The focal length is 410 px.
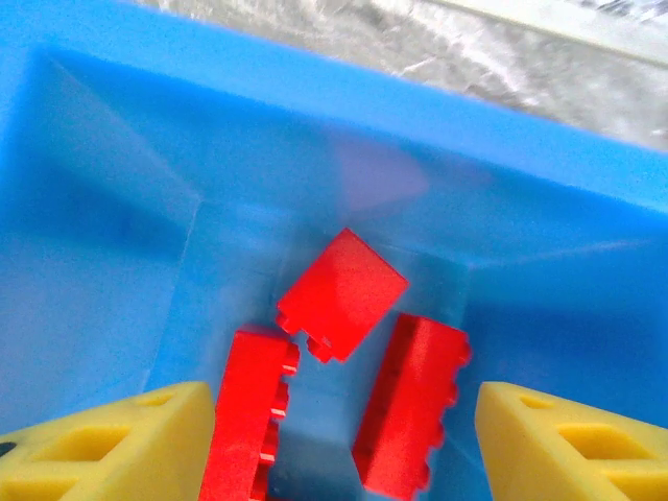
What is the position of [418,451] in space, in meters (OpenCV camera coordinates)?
(0.028, 0.072, 0.146)

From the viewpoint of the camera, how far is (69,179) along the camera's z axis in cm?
8.3

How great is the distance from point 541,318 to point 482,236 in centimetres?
3.2

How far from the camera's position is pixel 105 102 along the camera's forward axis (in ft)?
0.285

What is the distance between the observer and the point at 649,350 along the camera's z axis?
0.091m

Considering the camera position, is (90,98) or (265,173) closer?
(90,98)

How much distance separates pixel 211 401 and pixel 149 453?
0.093 feet

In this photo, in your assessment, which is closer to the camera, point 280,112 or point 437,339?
point 280,112

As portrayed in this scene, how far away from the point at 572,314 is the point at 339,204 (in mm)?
77

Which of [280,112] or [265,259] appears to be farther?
[265,259]

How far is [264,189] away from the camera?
13.7cm

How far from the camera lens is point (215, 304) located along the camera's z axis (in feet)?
0.553

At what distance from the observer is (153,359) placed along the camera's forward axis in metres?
0.164

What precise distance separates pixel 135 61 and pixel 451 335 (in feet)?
0.423

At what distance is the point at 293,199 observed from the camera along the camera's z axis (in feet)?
0.469

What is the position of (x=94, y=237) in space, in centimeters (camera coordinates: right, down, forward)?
(-6.0, -0.3, 9.9)

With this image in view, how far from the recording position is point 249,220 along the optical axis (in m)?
0.171
